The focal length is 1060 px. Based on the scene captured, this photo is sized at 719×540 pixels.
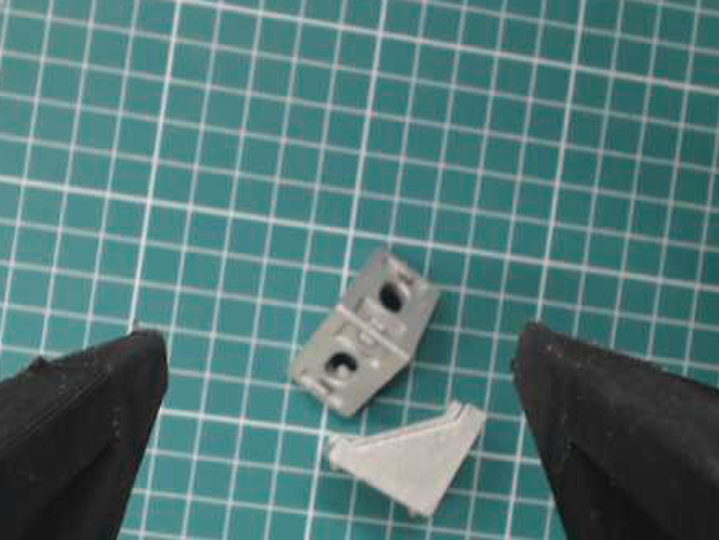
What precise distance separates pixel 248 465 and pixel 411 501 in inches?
1.58

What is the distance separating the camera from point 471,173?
0.848 ft

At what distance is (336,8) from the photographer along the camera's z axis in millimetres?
256

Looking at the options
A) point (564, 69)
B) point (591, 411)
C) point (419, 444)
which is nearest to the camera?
point (591, 411)

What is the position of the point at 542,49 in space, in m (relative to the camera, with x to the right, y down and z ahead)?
(0.044, -0.053, 0.262)

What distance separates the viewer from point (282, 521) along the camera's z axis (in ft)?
0.81

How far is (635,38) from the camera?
0.873 feet

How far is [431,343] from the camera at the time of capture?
255 millimetres

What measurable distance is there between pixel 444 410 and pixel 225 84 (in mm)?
93

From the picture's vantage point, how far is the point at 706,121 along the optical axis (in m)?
0.27

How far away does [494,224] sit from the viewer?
25.9 centimetres

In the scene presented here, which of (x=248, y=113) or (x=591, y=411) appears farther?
(x=248, y=113)

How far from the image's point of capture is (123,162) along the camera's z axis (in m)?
0.25

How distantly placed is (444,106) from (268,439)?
9.0 centimetres

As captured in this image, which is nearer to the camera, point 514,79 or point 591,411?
point 591,411

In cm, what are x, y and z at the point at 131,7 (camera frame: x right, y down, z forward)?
(-5.3, -6.1, 24.9)

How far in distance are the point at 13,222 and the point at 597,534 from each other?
16.5 cm

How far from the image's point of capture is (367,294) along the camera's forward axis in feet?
0.80

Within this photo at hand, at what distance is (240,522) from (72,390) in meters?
0.14

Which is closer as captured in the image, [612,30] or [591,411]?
[591,411]

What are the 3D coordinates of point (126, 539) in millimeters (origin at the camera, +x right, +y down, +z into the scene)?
(-54, 63, 243)

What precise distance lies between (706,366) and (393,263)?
84 mm

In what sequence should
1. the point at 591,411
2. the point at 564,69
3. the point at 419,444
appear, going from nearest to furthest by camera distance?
the point at 591,411 < the point at 419,444 < the point at 564,69
